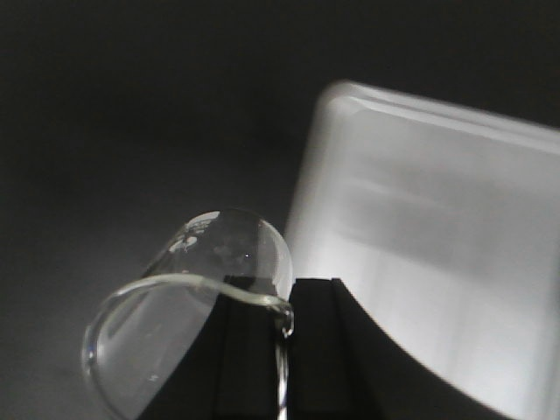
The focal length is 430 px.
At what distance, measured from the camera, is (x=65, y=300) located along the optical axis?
11.68 inches

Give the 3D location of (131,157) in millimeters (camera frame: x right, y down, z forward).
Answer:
(-99, -26, 294)

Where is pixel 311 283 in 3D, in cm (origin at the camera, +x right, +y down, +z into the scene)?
(0.8, 2.2, 11.0)

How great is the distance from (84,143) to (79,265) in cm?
8.4

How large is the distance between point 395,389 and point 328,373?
1.7cm

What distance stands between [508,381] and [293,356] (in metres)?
0.192

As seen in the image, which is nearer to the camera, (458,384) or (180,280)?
(180,280)

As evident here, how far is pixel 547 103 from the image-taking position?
23.6cm

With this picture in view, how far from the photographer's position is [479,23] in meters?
0.247

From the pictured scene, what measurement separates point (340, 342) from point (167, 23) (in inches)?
10.53

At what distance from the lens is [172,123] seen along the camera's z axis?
0.288m

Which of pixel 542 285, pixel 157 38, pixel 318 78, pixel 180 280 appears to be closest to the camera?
pixel 180 280

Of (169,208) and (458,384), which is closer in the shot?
(458,384)

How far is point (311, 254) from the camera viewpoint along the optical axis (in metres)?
0.256

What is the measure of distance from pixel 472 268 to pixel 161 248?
0.614 feet

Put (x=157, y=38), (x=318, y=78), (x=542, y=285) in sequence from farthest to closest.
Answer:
(x=157, y=38) → (x=318, y=78) → (x=542, y=285)

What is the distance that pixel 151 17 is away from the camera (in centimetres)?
29.8

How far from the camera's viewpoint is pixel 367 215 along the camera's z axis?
0.250 metres

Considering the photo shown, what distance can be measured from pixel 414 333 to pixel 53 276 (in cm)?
23.7

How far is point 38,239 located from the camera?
30.5 centimetres

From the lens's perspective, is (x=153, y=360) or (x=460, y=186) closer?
(x=153, y=360)

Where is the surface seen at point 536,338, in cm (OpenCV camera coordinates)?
(13.3, 7.3, 22.5)

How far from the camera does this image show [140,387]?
5.95 inches
